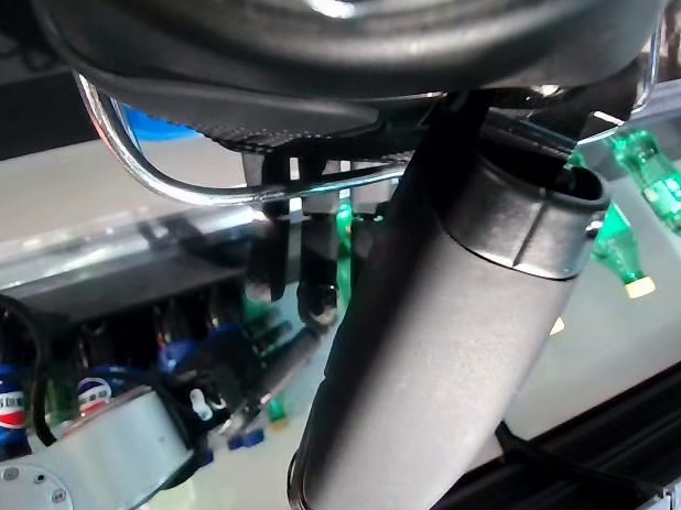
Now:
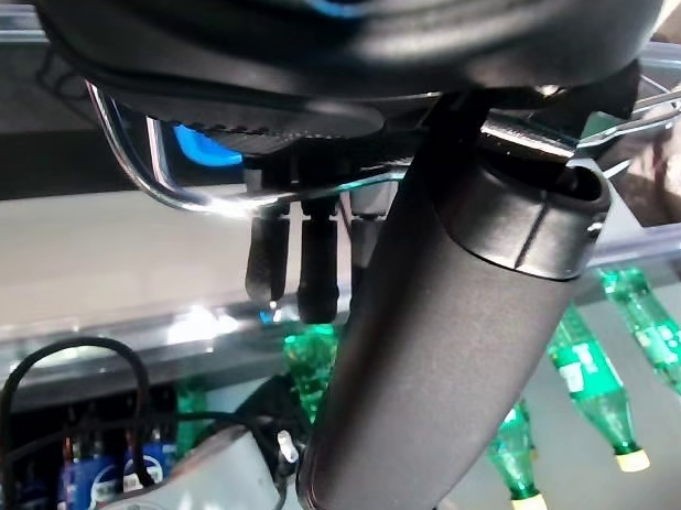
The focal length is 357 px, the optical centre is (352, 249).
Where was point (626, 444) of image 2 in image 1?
[633, 274]
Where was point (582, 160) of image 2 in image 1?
hidden
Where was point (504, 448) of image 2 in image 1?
hidden
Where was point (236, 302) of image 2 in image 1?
hidden
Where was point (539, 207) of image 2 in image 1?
on the gripper
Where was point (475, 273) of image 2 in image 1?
moved
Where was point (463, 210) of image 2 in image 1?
on the gripper
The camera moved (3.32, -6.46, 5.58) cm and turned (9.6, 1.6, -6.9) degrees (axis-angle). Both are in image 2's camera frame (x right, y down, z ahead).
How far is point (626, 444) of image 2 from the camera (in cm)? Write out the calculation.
In image 1: (633, 274)
Lens distortion: small
Corrected for the turn = (633, 274) rotated by (-9.6, -1.6, 6.9) degrees = (618, 368)
Shift in y = 368 - 444 = -76 px
Pixels from centre = 368 - 249 = 119 px
Depth = (focal length · move down - pixels from centre · move ahead) / shift = (357 · (-6.46) - 119 · 5.58) / (-76) = (-2306.22 - 664.02) / (-76) = -2970.24 / (-76) = 39.1 cm
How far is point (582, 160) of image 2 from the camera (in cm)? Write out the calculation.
In image 1: hidden, so can't triangulate
Depth ≈ 88.4 cm
